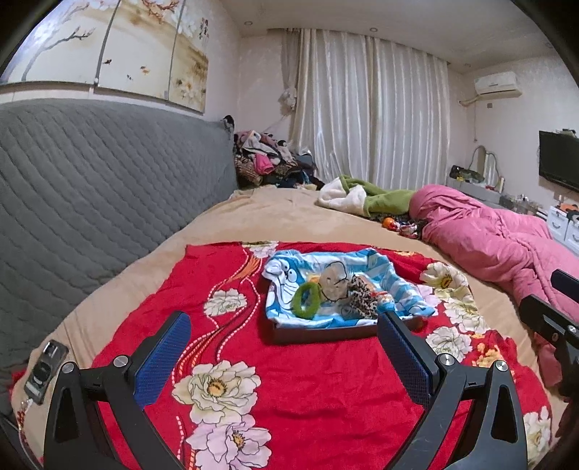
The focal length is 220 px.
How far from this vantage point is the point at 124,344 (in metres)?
0.294

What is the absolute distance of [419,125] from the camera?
7.424 ft

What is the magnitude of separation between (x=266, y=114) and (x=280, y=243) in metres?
2.387

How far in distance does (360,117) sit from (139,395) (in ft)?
9.673

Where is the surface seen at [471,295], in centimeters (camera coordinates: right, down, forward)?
(49.0, 12.6, 43.1)

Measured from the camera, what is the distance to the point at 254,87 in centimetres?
231.4

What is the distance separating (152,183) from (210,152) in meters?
0.666

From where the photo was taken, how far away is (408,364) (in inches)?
2.93

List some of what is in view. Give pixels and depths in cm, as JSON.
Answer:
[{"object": "red floral cloth", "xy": [289, 380], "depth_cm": 29.3}]

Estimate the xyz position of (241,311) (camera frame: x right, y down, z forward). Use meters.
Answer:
(-0.090, 0.129, 0.430)

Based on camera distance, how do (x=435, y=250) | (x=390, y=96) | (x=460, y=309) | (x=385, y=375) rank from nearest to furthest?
1. (x=385, y=375)
2. (x=460, y=309)
3. (x=435, y=250)
4. (x=390, y=96)

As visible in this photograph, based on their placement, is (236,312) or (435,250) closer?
(236,312)

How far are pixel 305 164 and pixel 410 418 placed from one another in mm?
2408

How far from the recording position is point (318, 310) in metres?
0.456

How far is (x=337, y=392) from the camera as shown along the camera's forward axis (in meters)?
0.268

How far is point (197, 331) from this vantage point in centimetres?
36.1

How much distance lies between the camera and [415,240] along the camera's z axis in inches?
33.36

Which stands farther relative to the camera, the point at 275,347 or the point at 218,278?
the point at 218,278
